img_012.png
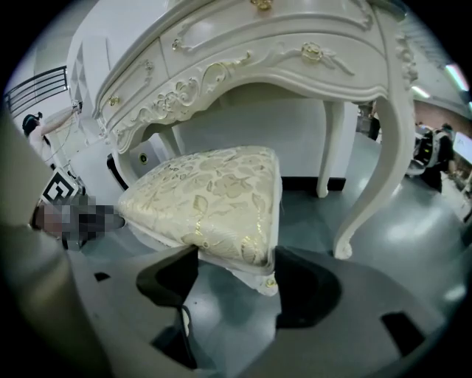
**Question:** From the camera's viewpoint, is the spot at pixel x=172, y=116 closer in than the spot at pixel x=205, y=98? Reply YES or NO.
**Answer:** NO.

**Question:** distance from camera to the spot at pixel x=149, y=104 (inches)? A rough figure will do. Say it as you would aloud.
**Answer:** Seven inches.

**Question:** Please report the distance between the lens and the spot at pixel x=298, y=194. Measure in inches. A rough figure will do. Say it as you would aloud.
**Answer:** Twenty-six inches.

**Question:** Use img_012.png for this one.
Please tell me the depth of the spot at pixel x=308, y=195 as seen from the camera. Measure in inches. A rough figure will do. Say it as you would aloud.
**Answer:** Twenty-five inches.

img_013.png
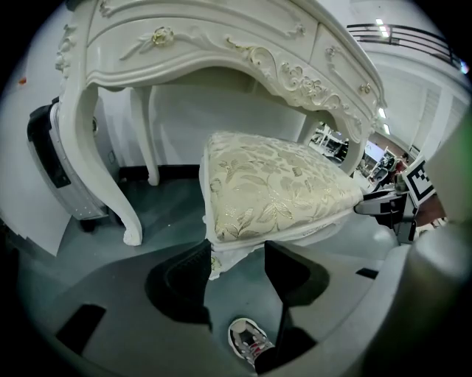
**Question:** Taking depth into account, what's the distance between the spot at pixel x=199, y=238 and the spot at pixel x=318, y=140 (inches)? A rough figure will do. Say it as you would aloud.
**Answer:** Two hundred twenty-one inches.

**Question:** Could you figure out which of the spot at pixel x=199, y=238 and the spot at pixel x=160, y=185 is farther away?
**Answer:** The spot at pixel x=160, y=185.

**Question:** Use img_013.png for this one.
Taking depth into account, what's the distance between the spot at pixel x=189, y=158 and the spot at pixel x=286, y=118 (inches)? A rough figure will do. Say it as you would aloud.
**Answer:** Twenty-five inches.

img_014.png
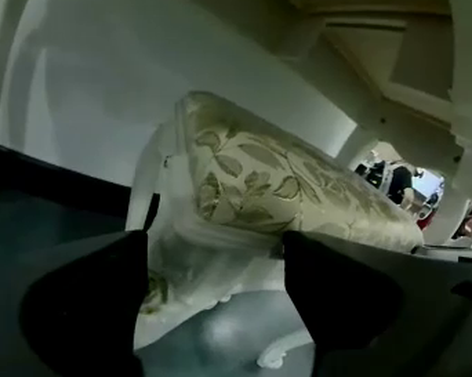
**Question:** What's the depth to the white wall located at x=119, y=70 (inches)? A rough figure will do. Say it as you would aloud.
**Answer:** Twelve inches.

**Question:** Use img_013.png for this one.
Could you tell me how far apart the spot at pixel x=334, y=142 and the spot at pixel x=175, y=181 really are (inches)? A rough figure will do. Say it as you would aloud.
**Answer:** Two hundred twenty-three inches.

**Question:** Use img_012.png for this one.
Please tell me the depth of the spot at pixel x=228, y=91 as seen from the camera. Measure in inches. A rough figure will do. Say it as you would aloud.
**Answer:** Fourteen inches.

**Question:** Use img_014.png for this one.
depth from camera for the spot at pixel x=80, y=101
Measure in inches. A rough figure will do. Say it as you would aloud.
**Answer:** Thirteen inches.

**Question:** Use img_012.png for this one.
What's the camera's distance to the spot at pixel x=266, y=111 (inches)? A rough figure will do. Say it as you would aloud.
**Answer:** Eighteen inches.

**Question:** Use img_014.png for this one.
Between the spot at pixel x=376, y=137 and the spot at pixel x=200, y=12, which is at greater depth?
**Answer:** The spot at pixel x=376, y=137.

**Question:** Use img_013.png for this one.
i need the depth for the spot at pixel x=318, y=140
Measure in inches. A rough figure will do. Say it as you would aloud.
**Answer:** One hundred fifty-eight inches.

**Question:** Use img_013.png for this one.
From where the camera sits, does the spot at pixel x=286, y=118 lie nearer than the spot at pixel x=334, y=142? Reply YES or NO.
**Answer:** YES.

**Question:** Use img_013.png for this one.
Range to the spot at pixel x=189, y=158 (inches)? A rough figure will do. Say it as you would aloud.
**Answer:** Twenty-five inches.

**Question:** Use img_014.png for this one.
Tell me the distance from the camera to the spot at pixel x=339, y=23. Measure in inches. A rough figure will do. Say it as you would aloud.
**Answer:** Nine inches.

